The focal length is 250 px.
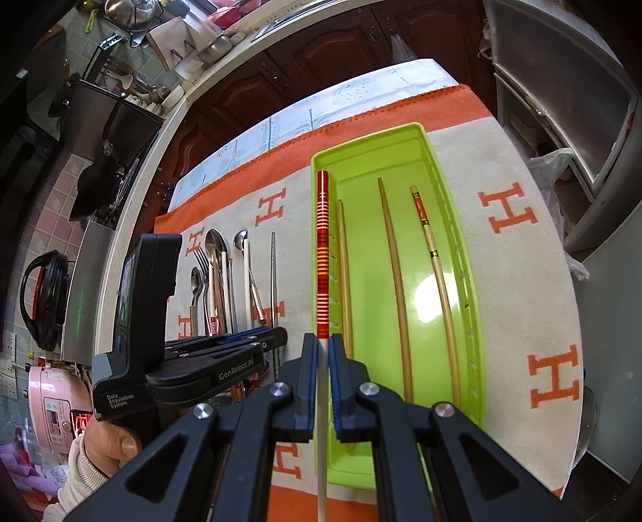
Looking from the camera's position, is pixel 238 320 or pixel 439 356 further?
pixel 238 320

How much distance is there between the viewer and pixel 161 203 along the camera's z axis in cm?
54.4

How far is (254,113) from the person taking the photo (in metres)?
0.73

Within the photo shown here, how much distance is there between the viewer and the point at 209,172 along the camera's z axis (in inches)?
17.27

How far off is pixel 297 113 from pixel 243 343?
1.247 feet

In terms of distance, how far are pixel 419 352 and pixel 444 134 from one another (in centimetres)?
22.1

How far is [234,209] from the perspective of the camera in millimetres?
332

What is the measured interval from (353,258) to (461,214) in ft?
0.35

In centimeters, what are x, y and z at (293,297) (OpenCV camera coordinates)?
(-2.7, 2.0, 23.9)

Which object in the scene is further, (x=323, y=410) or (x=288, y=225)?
(x=288, y=225)

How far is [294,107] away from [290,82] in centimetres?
42.3

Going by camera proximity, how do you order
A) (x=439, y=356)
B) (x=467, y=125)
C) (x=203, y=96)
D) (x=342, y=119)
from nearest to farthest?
(x=439, y=356), (x=467, y=125), (x=342, y=119), (x=203, y=96)

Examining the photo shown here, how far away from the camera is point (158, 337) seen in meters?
0.10

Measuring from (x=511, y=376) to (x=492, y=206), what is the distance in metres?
0.14

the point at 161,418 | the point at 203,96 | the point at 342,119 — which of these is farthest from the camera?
the point at 203,96

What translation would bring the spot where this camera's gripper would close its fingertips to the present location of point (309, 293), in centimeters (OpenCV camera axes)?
(-1.3, -2.1, 10.3)

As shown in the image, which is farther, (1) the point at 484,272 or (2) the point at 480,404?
(1) the point at 484,272

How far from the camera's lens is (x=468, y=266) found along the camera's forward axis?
131 mm

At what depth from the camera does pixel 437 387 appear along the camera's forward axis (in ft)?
0.50

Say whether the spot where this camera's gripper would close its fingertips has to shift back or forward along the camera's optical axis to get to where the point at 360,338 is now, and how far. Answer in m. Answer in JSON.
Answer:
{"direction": "forward", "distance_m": 0.065}

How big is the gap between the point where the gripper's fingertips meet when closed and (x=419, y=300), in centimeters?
9.1

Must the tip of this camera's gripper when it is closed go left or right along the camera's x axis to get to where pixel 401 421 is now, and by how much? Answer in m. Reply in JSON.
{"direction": "right", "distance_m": 0.023}

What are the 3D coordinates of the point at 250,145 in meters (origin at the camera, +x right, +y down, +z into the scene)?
(-0.130, -0.240, 0.389)

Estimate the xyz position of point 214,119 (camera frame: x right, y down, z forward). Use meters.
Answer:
(-0.403, -0.595, 0.721)

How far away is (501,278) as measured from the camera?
5.98 inches

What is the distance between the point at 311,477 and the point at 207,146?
93.8 cm

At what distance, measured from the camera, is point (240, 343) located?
0.16 metres
